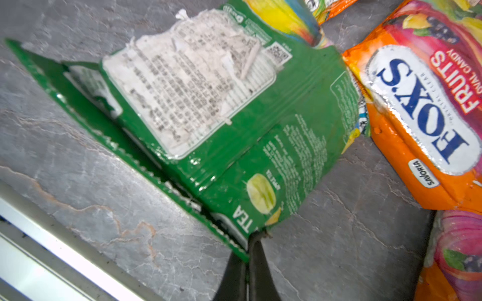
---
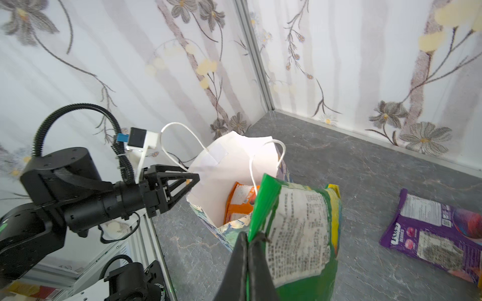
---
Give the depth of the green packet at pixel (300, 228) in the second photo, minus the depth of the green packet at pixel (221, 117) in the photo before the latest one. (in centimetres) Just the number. 3.4
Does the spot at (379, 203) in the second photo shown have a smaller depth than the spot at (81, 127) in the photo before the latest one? No.
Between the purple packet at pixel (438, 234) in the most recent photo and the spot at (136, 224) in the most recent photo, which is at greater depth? spot at (136, 224) in the most recent photo
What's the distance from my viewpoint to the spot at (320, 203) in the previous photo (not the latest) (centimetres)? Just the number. 13.8
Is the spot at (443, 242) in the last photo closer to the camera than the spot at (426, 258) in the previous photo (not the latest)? No.
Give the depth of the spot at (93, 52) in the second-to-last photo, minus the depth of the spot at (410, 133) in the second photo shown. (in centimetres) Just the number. -37.0
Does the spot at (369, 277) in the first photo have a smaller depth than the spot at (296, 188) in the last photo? No.
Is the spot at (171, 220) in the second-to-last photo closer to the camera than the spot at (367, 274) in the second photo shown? Yes.
